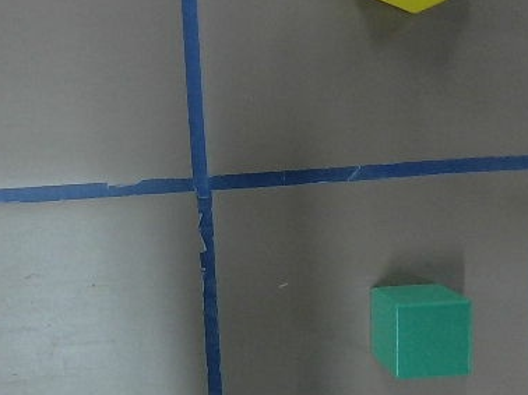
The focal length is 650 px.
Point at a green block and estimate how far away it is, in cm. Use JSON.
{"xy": [421, 324], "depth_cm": 40.6}
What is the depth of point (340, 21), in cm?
41.9
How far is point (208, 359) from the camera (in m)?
0.452
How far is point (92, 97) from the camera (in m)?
0.419
